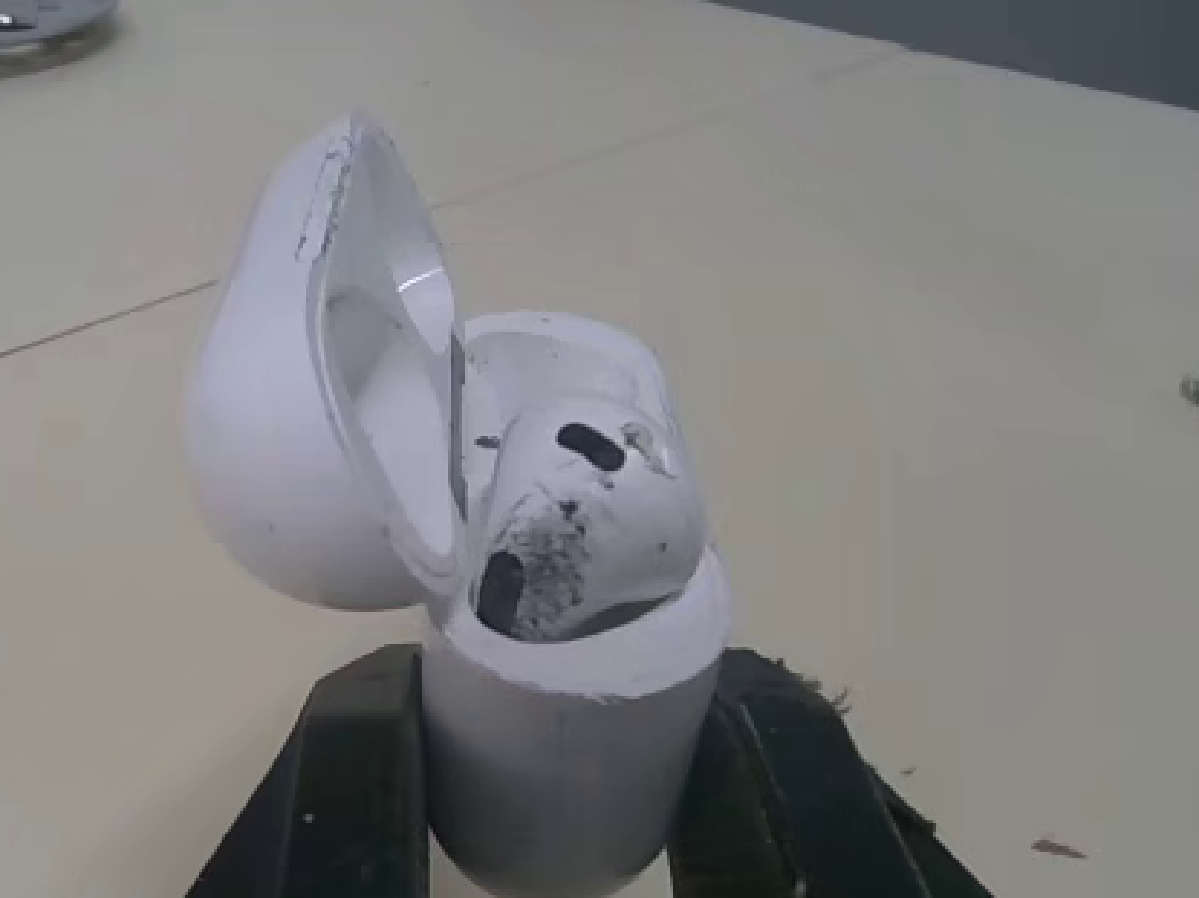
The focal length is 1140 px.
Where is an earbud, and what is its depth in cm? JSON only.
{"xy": [590, 538], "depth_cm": 7.0}
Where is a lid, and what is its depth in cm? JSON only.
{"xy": [322, 402], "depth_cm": 6.3}
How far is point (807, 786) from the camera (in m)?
0.070
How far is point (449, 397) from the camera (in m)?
0.080
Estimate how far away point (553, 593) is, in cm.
7.1
